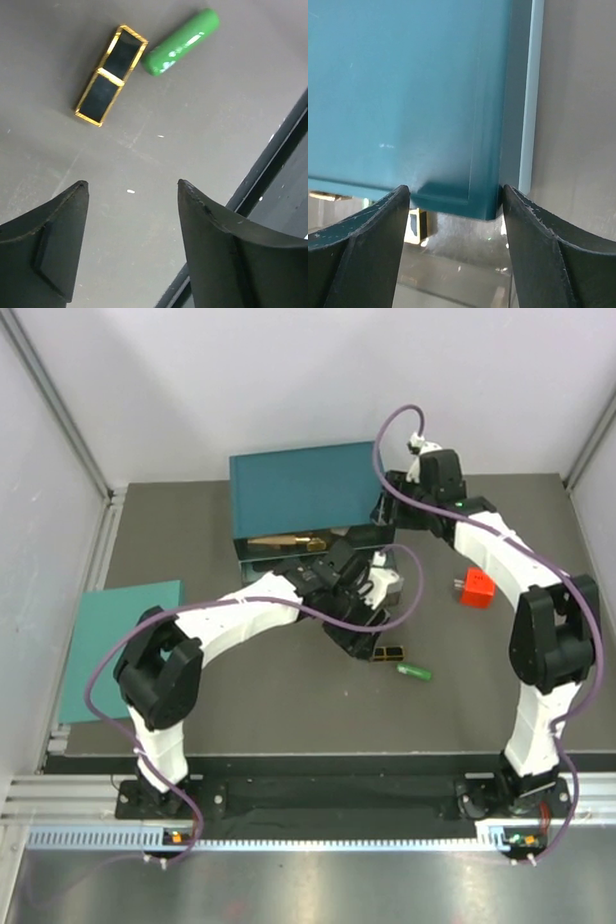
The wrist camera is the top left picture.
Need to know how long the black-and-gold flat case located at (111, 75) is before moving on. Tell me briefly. The span of the black-and-gold flat case located at (111, 75) along its longest direction is 7.5cm.
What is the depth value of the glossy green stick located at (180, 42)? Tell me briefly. The range from the camera to the glossy green stick located at (180, 42) is 20.0cm.
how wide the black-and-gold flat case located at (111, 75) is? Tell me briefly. The black-and-gold flat case located at (111, 75) is roughly 2.4cm across.
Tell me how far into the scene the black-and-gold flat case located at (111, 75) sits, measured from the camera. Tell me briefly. The camera sees the black-and-gold flat case located at (111, 75) at a depth of 19.0cm.
